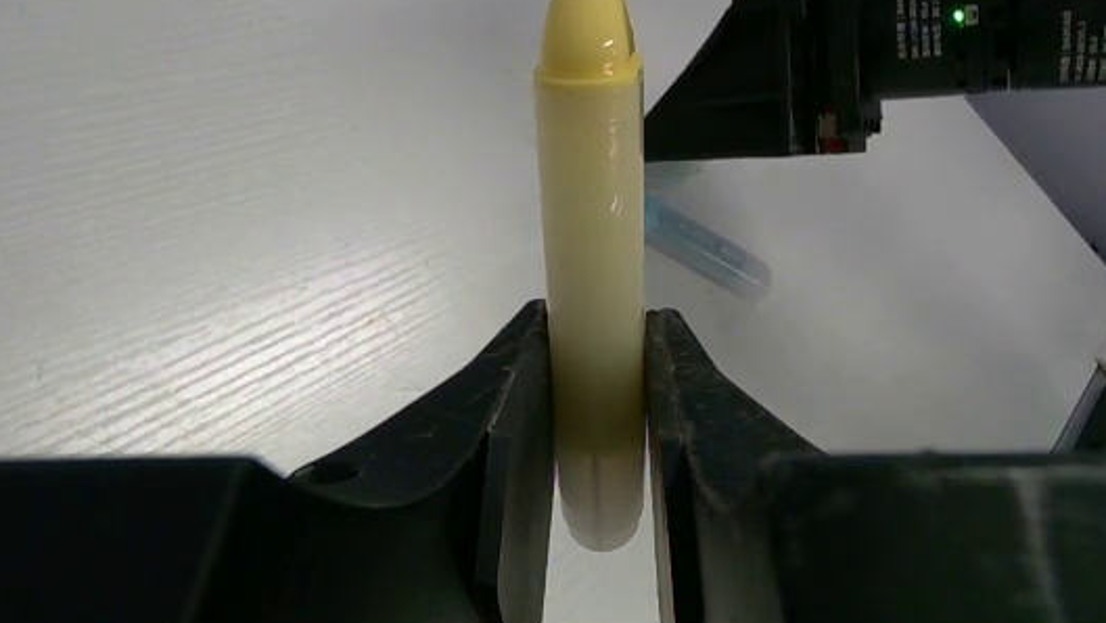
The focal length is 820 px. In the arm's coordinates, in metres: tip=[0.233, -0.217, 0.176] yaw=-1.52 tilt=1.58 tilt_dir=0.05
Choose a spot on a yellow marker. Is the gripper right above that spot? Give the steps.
Yellow marker: pixel (592, 136)
Spot straight below the gripper: (361, 575)
Gap right in the picture ≈ -0.025 m (measured parallel to the ground, though from here the point appears right of the landing spot)
Gap up in the picture ≈ -0.007 m (measured parallel to the ground, though from here the point appears above the landing spot)
Picture right, in the arm's axes = (cos(yaw), sin(yaw)) = (cos(-1.52), sin(-1.52)) = (0.051, -0.999)
Picture up, in the arm's axes = (-sin(yaw), cos(yaw)) = (0.999, 0.051)
Move = gap right * picture right + gap up * picture up = -0.025 * (0.051, -0.999) + (-0.007) * (0.999, 0.051) = (-0.008, 0.025) m
New position = tip + move = (0.233, -0.217) + (-0.008, 0.025) = (0.225, -0.192) m
Distance to move = sqrt((-0.008)^2 + 0.025^2) = 0.026 m
Lined up (within 0.02 m)? 0.026 >= 0.02, so no
